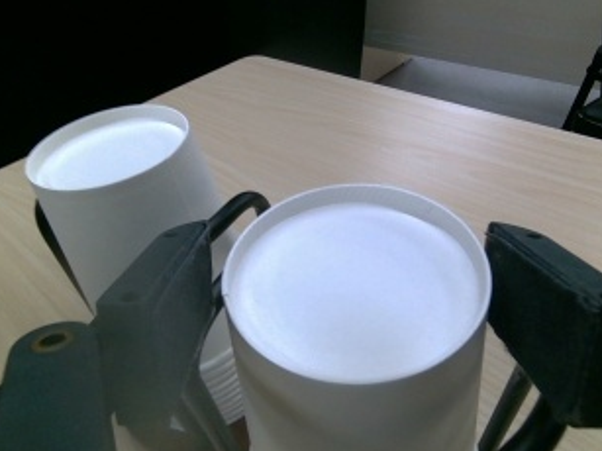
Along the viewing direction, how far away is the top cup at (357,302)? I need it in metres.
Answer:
I'd say 0.083 metres.
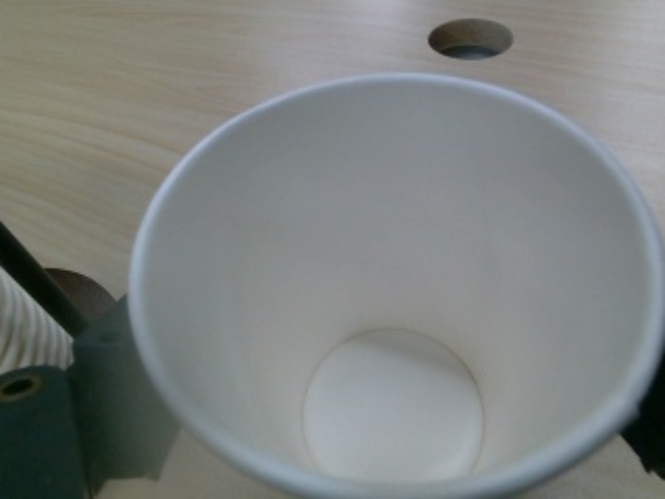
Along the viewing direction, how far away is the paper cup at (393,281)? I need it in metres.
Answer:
I'd say 0.105 metres.
